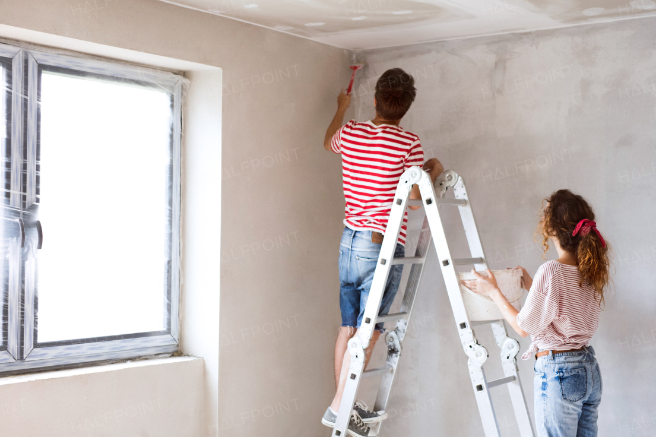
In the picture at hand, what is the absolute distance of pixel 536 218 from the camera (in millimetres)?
2968

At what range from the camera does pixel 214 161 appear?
288cm

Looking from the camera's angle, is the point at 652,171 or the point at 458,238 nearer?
the point at 652,171

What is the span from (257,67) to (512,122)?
126 cm

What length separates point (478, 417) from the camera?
3111 millimetres

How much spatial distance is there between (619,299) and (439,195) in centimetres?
92

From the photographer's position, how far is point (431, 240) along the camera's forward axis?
290cm

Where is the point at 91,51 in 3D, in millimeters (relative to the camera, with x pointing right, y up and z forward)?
(-986, 693, 2627)

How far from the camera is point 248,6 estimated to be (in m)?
2.69

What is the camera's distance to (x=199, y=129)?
2.95 metres

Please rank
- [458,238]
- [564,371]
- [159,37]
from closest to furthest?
[564,371] → [159,37] → [458,238]

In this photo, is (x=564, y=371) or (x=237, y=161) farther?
(x=237, y=161)

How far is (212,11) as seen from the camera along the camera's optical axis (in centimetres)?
278

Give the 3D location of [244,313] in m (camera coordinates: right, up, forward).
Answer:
(-0.40, -0.45, 2.96)

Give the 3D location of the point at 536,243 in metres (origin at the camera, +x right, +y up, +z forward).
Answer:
(0.99, -0.12, 2.95)

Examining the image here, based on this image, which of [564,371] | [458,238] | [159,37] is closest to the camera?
[564,371]

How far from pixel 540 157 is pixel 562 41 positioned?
540 millimetres

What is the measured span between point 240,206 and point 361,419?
111cm

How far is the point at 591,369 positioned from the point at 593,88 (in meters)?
1.31

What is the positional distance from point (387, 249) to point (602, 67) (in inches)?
51.2

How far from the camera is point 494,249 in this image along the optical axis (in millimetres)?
3067

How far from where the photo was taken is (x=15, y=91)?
248cm
